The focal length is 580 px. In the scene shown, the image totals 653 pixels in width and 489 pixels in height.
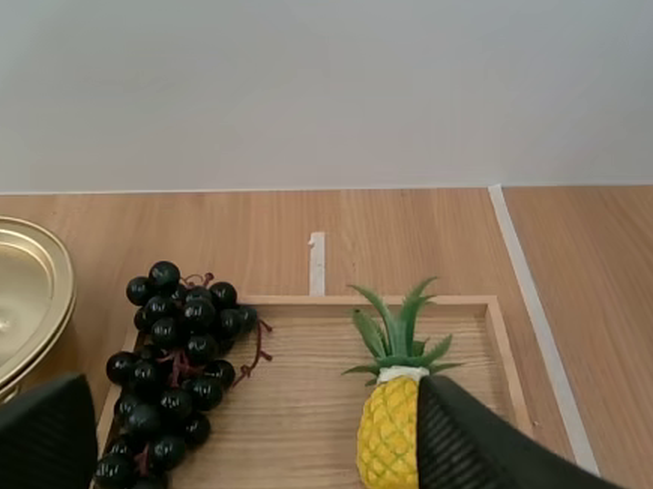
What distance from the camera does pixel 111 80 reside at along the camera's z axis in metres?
0.466

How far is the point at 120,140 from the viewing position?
0.507 m

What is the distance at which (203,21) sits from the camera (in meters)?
0.432

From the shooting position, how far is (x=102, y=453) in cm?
33.7

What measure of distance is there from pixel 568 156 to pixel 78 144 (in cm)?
43.4

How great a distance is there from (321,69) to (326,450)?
0.936 ft

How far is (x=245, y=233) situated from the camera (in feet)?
1.656

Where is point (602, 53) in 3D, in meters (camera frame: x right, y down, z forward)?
(0.215, -0.149, 0.450)

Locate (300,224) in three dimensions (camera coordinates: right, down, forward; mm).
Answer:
(-22, -18, 511)

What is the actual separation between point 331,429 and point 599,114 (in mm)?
344

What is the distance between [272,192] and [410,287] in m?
0.166

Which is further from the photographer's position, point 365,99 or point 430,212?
point 430,212

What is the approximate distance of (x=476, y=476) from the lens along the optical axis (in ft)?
0.272

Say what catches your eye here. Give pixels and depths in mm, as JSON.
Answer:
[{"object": "pineapple", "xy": [389, 435], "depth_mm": 300}]

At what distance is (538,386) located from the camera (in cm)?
39.0

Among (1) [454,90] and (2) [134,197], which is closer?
(1) [454,90]

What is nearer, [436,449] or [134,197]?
[436,449]

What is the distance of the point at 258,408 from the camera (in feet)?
1.228
